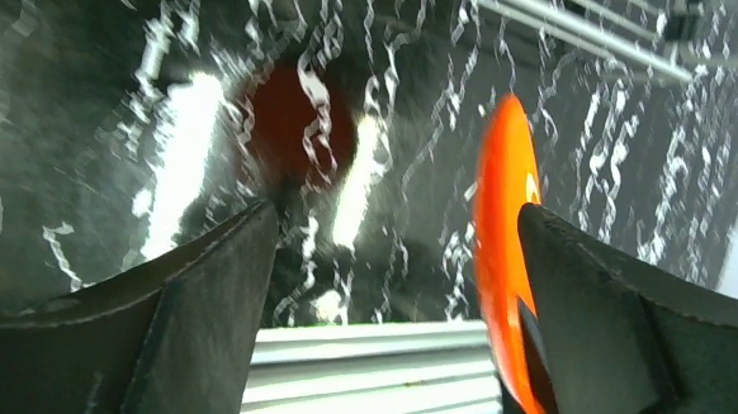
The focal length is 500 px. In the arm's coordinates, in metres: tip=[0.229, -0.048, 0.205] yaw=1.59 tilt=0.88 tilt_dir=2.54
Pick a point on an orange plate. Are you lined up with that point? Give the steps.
Orange plate: pixel (509, 169)
Spot straight below the gripper: (222, 124)
Gap right in the picture ≈ 0.073 m
Gap up in the picture ≈ -0.002 m
Picture right, in the arm's axes = (cos(yaw), sin(yaw)) = (cos(1.59), sin(1.59)) = (-0.019, 1.000)
Picture up, in the arm's axes = (-sin(yaw), cos(yaw)) = (-1.000, -0.019)
Move = gap right × picture right + gap up × picture up = 0.073 × (-0.019, 1.000) + (-0.002) × (-1.000, -0.019) = (0.001, 0.073) m
Target = tip + move = (0.229, -0.048) + (0.001, 0.073) = (0.230, 0.025) m
Length of the move = √(0.001² + 0.073²) = 0.073 m
Lined up (within 0.02 m)? 0.073 ≥ 0.02, so no
